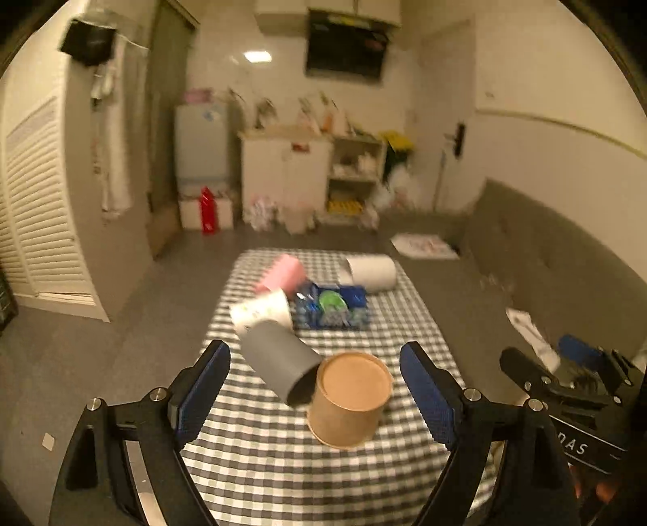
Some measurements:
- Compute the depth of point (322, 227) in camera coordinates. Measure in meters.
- 2.136 meters
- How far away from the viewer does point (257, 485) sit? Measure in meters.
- 0.183 meters
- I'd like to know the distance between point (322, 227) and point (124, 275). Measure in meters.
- 1.593 meters
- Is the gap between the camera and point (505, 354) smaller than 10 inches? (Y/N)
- Y
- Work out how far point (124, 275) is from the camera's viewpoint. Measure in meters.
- 1.116 meters
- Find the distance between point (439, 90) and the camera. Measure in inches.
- 55.5 inches
